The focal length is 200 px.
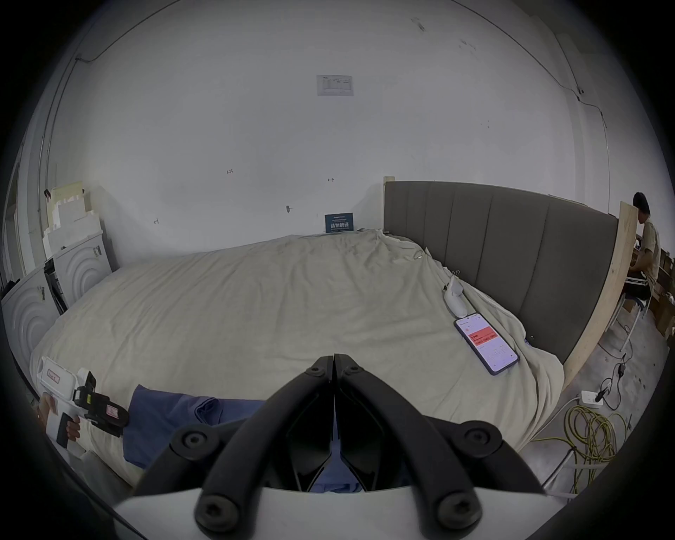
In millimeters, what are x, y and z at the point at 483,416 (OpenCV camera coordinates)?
(222, 224, 196)

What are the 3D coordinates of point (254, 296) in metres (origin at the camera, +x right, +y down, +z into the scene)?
(-0.246, 0.078, 0.552)

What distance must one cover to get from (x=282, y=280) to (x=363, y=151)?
93.7 cm

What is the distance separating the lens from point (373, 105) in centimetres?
95.4

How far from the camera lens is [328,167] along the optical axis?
108.5cm

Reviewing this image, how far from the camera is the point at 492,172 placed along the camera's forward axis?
4.038ft

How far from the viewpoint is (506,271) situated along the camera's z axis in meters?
0.356

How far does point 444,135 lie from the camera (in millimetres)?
1076

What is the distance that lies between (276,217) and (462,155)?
1423mm

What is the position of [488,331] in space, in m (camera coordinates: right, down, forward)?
(0.328, 0.133, 0.341)

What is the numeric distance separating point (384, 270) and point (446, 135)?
123.5 centimetres

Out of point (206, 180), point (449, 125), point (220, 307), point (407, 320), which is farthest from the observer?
point (449, 125)

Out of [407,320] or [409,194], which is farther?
[409,194]

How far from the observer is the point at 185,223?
104.0 centimetres

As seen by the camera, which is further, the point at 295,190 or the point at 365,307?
the point at 295,190

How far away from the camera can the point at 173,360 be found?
313 mm

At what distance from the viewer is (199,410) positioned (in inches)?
7.72

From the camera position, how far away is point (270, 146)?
976 mm

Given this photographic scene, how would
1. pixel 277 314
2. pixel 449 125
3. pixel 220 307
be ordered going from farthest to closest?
pixel 449 125 > pixel 220 307 > pixel 277 314

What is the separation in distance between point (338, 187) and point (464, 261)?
87.4cm

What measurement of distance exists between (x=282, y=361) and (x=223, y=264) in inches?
25.63

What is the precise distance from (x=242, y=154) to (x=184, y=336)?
1038 millimetres

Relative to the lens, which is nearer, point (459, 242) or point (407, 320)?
point (407, 320)
